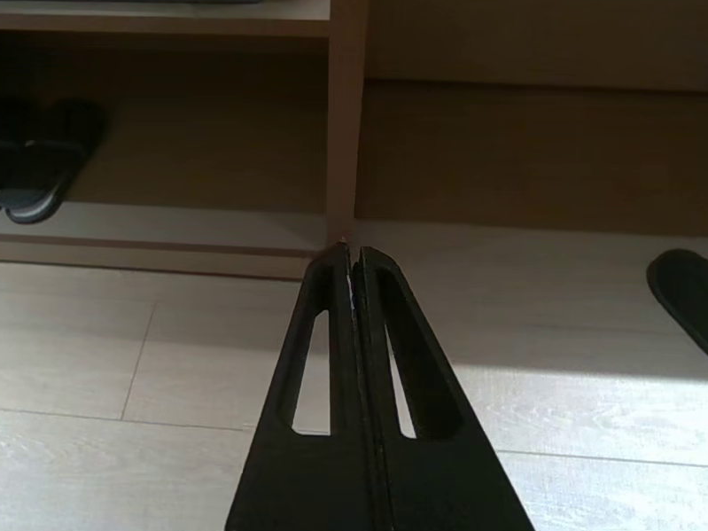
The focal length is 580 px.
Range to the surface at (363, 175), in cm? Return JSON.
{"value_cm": 105.2}
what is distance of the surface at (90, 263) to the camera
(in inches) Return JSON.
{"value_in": 35.2}
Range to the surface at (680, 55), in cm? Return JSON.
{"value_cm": 116.3}
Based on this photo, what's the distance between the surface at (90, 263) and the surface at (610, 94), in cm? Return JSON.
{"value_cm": 103.6}
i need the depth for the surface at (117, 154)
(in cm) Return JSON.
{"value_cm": 95.9}
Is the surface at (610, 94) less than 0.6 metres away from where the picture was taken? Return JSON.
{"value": false}
